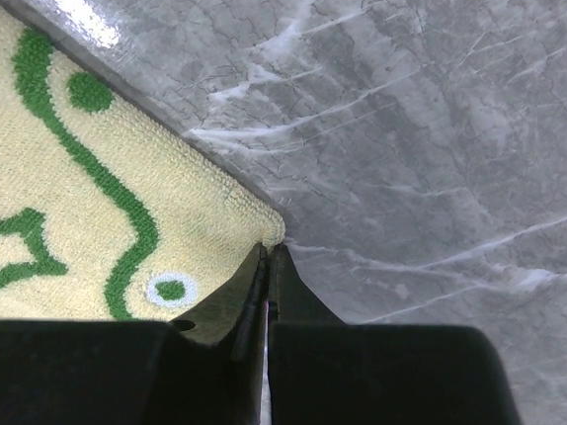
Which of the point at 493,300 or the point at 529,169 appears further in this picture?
the point at 493,300

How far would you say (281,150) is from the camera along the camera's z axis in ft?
0.43

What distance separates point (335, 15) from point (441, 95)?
0.138 feet

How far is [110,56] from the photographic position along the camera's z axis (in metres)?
0.11

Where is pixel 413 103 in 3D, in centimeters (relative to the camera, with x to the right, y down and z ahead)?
(4.1, -3.5, 12.3)

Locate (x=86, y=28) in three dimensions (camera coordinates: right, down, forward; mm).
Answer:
(-56, -53, 109)

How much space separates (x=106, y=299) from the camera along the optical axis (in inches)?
6.25

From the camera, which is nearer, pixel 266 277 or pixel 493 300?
pixel 266 277

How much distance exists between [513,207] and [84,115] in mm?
153

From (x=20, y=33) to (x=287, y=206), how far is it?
9.7 centimetres

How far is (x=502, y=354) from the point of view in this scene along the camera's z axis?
189mm

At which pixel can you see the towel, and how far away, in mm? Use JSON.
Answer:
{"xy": [79, 197], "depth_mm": 134}

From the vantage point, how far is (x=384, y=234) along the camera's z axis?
0.491 ft

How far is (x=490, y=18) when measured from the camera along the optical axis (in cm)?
11.0

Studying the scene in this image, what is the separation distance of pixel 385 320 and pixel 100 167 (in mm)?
133

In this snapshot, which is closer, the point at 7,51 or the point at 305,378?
the point at 305,378

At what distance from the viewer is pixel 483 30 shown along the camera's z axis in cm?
11.2

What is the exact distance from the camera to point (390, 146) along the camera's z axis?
0.13 meters
